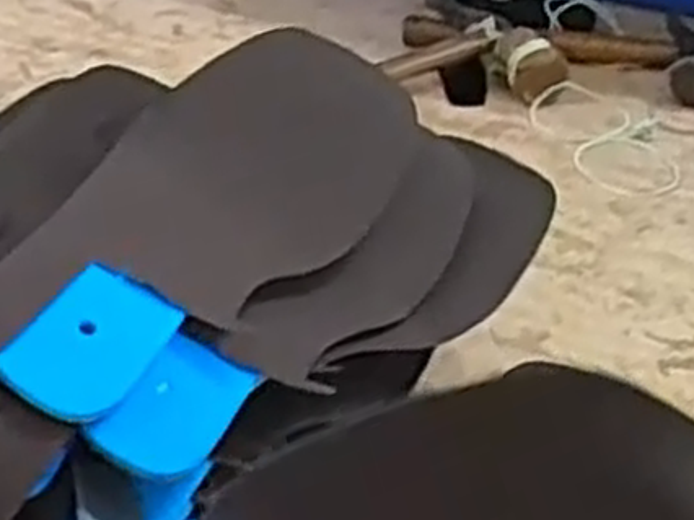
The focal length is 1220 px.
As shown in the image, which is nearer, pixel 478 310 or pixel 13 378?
pixel 13 378

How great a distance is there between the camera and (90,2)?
100.9 centimetres

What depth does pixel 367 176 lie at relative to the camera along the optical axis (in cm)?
57.7

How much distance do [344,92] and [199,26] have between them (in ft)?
1.387

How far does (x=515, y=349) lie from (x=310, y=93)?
0.194 metres

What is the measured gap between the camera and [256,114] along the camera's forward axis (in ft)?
1.908

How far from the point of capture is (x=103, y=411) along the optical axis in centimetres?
45.3

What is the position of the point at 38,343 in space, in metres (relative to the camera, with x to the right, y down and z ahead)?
(-0.114, 0.030, 0.456)

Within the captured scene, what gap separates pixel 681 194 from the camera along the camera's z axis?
2.634ft

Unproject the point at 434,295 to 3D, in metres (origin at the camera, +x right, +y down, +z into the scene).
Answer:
(0.041, 0.017, 0.569)

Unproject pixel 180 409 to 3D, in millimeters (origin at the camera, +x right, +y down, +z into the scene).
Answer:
(-64, 57, 475)

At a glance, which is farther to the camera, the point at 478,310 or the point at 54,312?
the point at 478,310

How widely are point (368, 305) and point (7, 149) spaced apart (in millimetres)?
186

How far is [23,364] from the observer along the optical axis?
1.475 feet

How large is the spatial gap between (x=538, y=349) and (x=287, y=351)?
0.212 m

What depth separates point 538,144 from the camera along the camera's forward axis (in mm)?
848

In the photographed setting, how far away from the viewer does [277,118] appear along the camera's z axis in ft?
1.911

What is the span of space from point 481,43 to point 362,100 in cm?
36.2

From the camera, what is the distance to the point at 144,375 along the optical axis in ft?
1.536

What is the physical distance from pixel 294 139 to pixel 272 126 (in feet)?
0.039
